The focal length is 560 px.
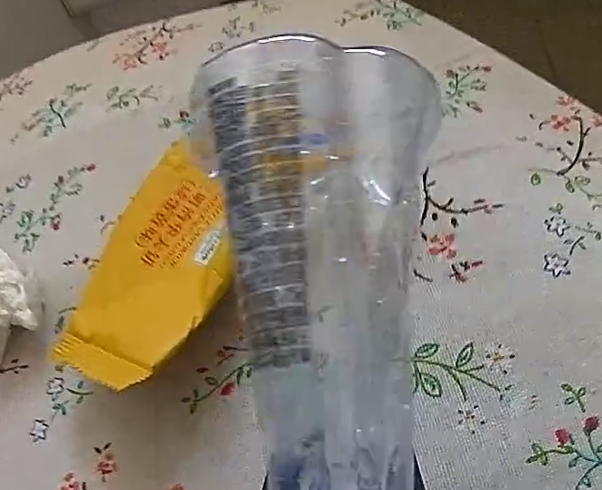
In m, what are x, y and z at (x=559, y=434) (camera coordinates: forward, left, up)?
(0.145, -0.076, -0.054)

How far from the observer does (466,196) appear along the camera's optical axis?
0.679ft

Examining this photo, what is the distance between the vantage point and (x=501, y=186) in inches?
8.17

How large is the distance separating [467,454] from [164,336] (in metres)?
0.101

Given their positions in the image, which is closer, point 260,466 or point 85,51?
point 260,466

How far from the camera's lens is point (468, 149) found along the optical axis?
0.224 m

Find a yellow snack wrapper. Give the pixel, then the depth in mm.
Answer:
[159,280], 198 mm

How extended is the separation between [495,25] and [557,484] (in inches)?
27.56

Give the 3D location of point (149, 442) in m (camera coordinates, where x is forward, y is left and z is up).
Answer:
(0.180, 0.053, -0.066)

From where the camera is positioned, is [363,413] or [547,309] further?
[547,309]

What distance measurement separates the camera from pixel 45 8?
2.787 ft

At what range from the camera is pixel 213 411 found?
18.1cm

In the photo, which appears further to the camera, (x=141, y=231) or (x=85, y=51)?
(x=85, y=51)

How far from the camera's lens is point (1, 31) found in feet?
2.464

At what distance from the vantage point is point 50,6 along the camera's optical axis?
0.861 metres

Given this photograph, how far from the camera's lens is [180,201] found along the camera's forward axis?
0.218 meters

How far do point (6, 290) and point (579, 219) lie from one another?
0.229 m

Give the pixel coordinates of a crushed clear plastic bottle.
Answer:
(318, 243)

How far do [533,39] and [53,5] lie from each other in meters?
0.783
